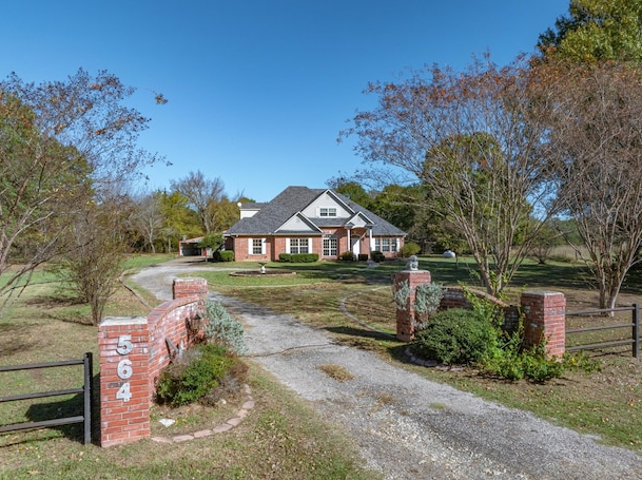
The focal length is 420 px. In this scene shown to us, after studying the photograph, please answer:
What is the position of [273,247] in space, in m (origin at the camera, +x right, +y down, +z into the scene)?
(-3.92, 0.61, 34.80)

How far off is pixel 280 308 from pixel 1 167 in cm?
854

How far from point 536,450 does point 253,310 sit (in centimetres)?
985

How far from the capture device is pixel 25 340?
31.3ft

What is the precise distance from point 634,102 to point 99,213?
13560 millimetres

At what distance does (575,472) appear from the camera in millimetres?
3935

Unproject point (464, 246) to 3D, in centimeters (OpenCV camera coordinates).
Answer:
(576, 25, 1683)

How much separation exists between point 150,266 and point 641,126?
1163 inches

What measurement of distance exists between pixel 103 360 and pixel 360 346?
548 cm

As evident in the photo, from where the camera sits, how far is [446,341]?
717cm

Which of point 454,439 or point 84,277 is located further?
point 84,277

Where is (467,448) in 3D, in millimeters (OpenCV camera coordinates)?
(1532, 2182, 4388)

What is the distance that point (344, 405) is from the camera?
18.3 feet

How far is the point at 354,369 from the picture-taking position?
7173 millimetres

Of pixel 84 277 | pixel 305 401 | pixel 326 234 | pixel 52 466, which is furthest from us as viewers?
pixel 326 234

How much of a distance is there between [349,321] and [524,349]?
5105 mm

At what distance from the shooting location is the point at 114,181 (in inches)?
338

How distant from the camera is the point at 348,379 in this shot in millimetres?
6671

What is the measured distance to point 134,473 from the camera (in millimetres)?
3854

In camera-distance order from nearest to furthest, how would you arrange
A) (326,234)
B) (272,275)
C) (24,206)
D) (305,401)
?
(305,401) < (24,206) < (272,275) < (326,234)

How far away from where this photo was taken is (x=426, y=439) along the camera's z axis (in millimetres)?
4615

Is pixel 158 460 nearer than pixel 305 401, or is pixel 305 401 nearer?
pixel 158 460
